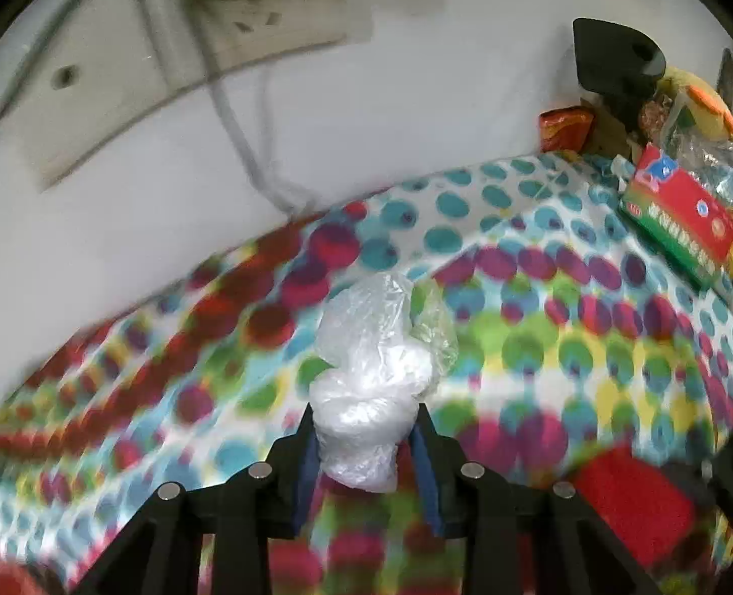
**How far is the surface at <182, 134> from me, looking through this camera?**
129 mm

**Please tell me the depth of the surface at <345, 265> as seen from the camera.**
177 mm

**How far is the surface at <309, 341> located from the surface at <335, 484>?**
71 mm

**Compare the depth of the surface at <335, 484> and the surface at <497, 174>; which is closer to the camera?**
the surface at <335, 484>

